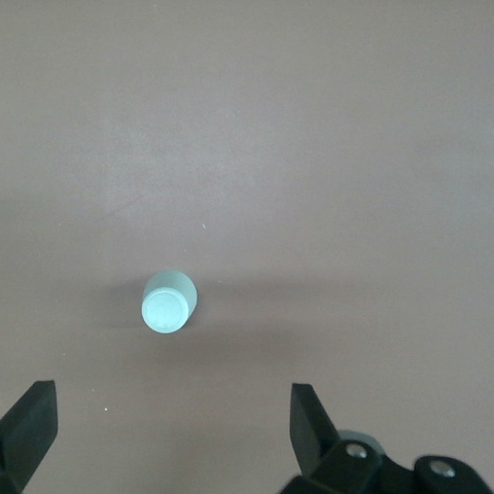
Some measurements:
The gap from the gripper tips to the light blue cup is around 310 mm.
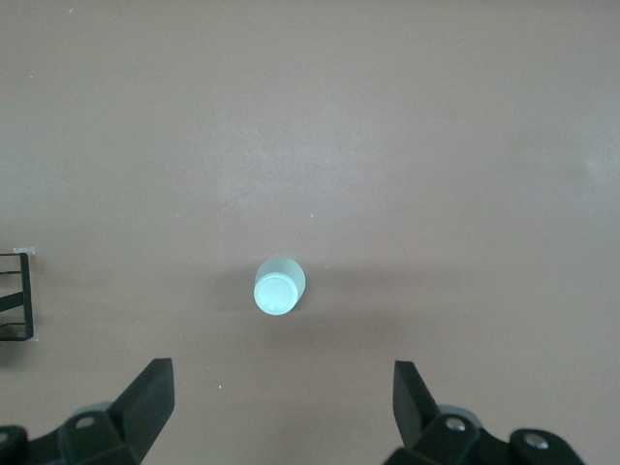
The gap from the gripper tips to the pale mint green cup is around 312 mm.
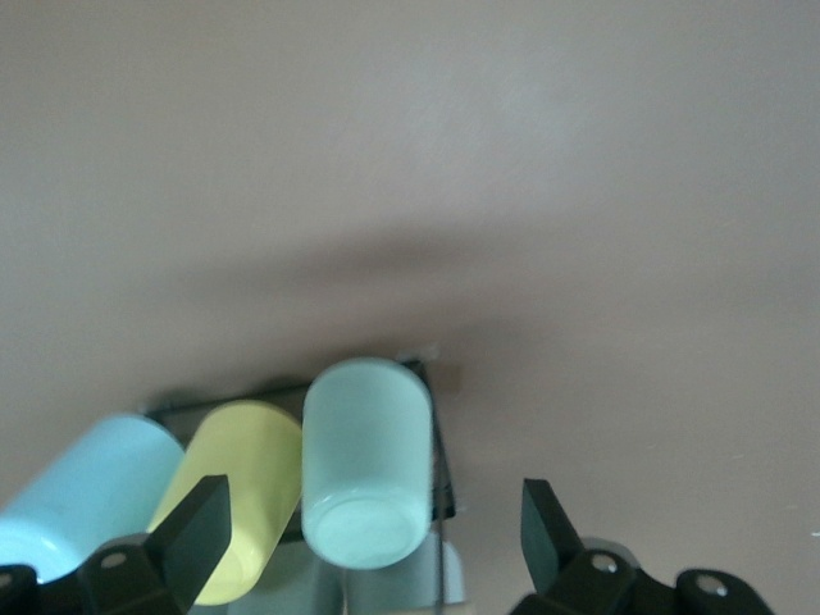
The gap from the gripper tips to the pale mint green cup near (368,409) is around 83 mm.
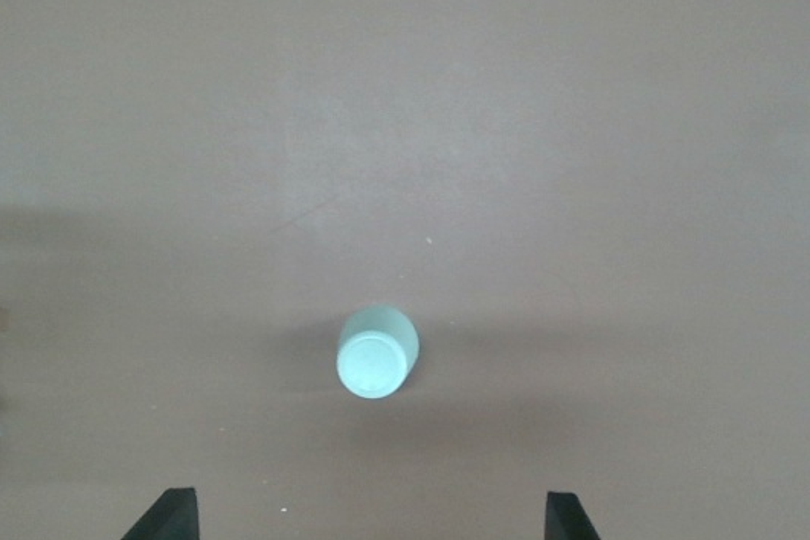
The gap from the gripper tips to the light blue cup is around 310 mm.
